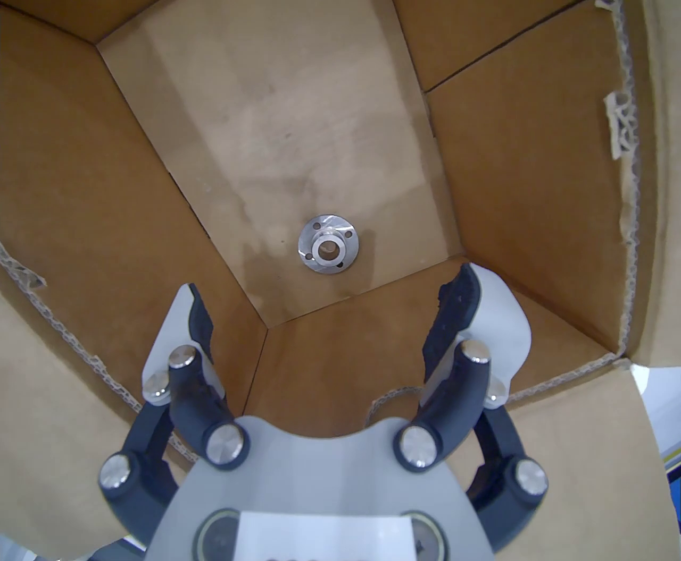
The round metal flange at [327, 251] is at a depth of 9.0 inches.
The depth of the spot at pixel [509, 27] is 3.9 inches.
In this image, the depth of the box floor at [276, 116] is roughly 7.9 inches.
